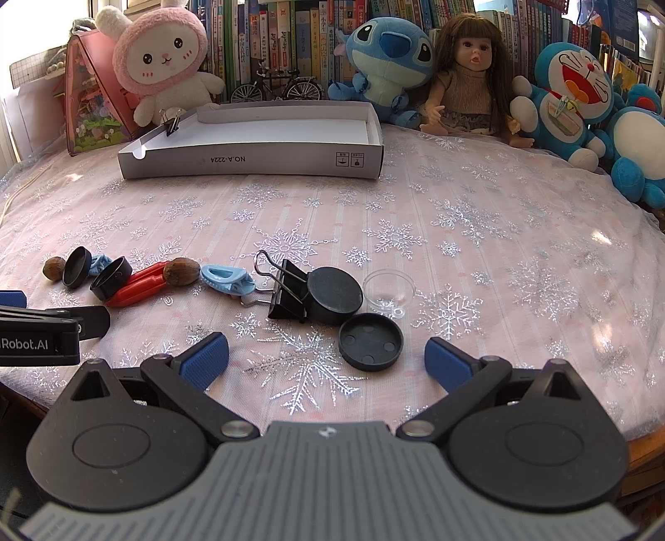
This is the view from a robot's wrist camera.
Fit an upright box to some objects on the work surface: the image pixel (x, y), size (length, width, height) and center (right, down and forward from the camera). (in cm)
black round cap: [333, 295]; [3.1, 3.0, 1.7]; [0.1, 1.5, 17.0] cm
light blue clip: [235, 281]; [3.7, 1.4, 1.8]; [-6.4, 0.6, 17.6] cm

